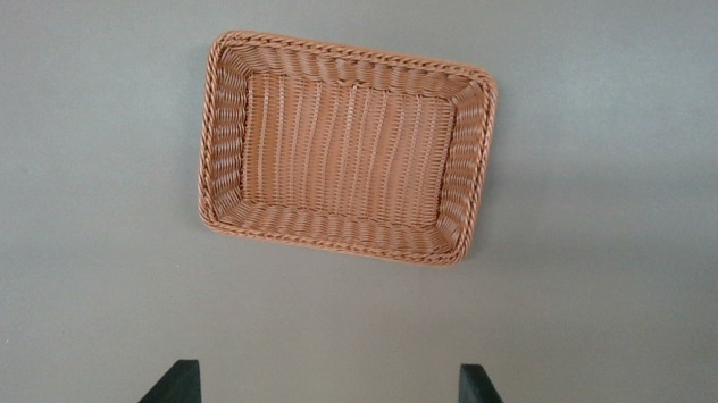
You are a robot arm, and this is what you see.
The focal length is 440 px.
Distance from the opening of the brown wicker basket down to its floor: 6 centimeters
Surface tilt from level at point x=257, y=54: 65 degrees
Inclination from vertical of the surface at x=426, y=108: 89 degrees
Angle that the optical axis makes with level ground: 81 degrees
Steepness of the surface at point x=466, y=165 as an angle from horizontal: 67 degrees
